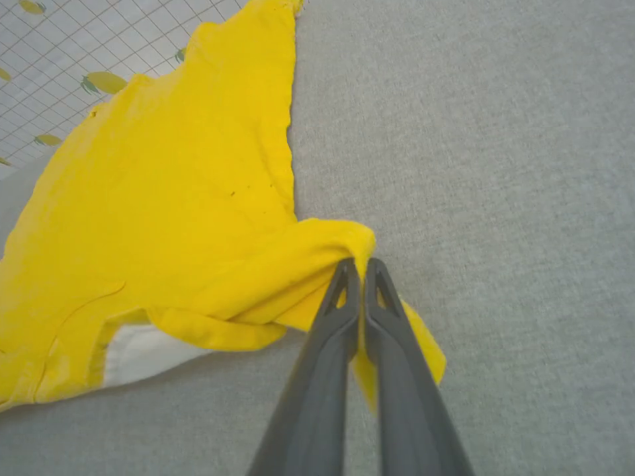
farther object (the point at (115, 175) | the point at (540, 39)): point at (115, 175)
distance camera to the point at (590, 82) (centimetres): 15.7
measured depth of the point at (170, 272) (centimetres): 20.9
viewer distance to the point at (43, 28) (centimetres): 77.9
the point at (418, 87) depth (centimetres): 20.1
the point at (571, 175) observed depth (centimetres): 14.4
